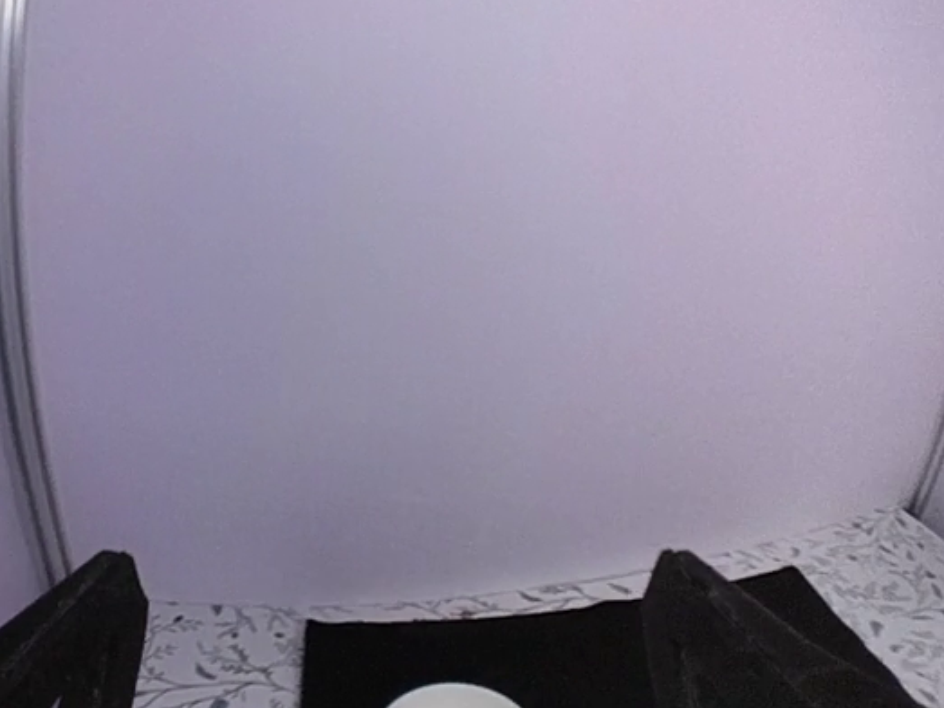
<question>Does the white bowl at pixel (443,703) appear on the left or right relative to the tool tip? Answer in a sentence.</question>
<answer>With respect to the fingers, the white bowl at pixel (443,703) is located on the right.</answer>
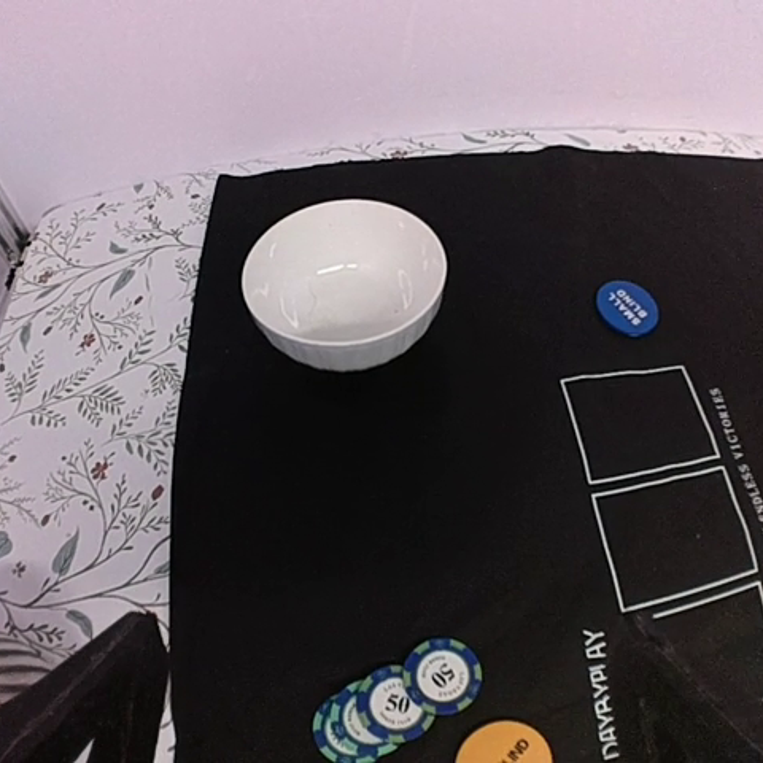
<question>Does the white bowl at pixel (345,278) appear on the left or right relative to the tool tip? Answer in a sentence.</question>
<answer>With respect to the fingers, the white bowl at pixel (345,278) is located on the left.</answer>
